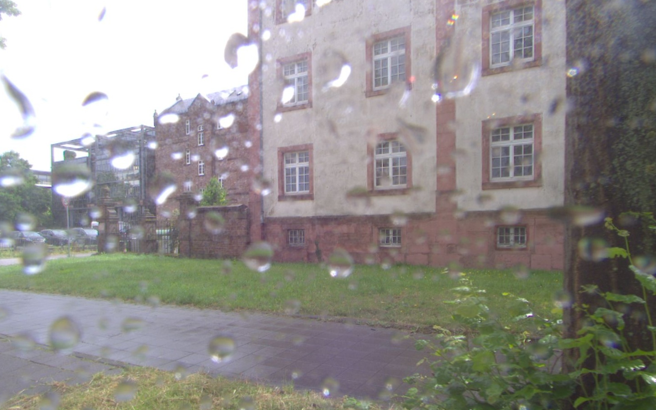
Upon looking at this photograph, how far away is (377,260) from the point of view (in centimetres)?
1543

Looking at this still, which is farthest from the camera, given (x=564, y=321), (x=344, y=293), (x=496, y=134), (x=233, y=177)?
(x=233, y=177)

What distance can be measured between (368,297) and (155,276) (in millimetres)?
6305

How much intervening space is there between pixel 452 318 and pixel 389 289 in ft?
7.87

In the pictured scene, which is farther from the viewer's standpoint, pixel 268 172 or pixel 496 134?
pixel 268 172

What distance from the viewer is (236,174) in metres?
57.6

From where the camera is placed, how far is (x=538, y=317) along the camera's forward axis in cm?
601

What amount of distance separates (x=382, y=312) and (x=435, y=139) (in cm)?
925

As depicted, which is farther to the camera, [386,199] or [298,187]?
[298,187]

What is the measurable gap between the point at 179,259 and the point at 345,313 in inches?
452

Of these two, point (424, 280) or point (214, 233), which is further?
point (214, 233)

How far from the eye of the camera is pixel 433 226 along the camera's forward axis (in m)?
14.6

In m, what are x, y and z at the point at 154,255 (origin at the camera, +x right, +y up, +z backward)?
(-8.04, -2.26, -19.96)

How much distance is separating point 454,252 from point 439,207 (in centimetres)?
145

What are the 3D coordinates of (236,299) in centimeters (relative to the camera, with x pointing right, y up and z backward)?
(-164, -163, -778)

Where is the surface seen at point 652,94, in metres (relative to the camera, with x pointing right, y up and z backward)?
(1.31, 0.42, -1.96)

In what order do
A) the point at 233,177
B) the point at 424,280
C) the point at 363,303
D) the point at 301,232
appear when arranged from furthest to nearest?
the point at 233,177 → the point at 301,232 → the point at 424,280 → the point at 363,303

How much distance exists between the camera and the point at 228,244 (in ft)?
59.9

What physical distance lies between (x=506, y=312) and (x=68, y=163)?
85.7 m

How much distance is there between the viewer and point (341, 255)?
16.0 m

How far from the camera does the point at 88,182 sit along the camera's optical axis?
73.7 meters

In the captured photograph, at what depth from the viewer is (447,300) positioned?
732 centimetres

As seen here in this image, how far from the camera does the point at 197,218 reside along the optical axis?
19.3m
